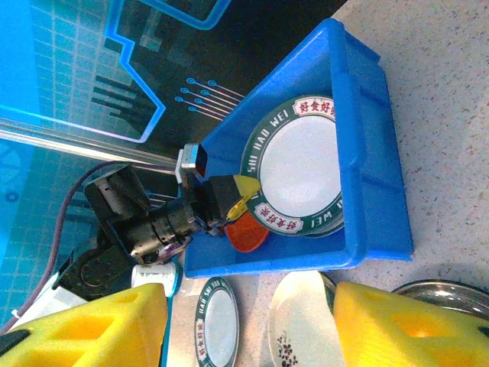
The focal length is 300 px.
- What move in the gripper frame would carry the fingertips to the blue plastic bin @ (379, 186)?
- 4.5 inches right / 1.7 inches down / 6.5 inches forward
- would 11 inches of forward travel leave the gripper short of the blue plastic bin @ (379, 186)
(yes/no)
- No
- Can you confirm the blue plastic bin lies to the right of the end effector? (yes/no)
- Yes
